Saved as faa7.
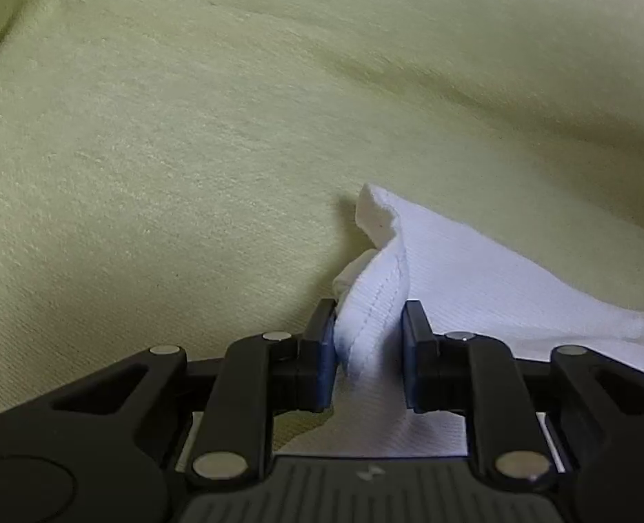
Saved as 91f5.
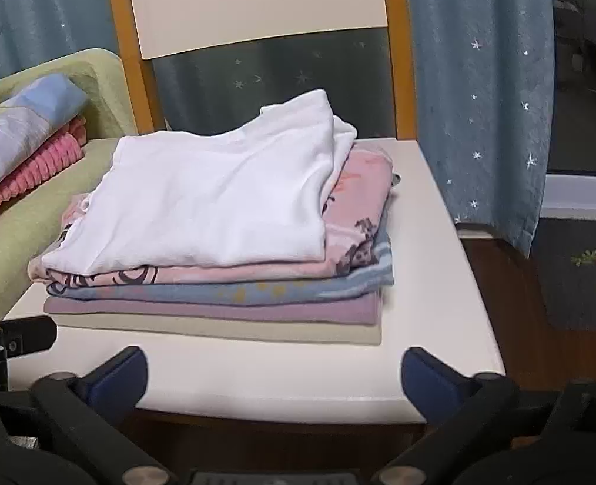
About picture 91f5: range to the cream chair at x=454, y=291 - 27.3 centimeters
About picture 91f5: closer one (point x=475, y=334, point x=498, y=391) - point x=498, y=391
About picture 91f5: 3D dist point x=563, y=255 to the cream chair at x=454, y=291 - 76.8 centimeters
